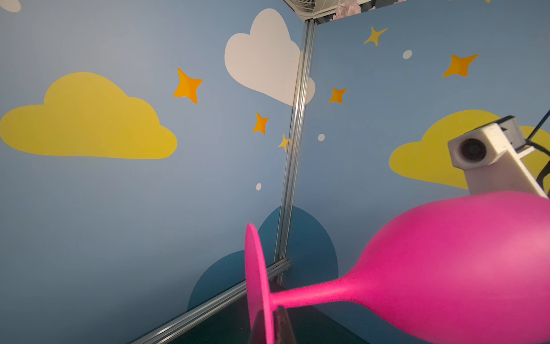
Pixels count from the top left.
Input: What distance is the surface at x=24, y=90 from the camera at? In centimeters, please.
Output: 29.8
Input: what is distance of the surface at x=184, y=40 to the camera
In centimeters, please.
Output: 46.4
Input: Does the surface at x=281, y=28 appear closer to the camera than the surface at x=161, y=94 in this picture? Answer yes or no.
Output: no
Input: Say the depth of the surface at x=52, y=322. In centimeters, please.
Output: 33.8
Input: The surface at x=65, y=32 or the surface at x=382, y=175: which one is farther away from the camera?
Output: surface at x=382, y=175
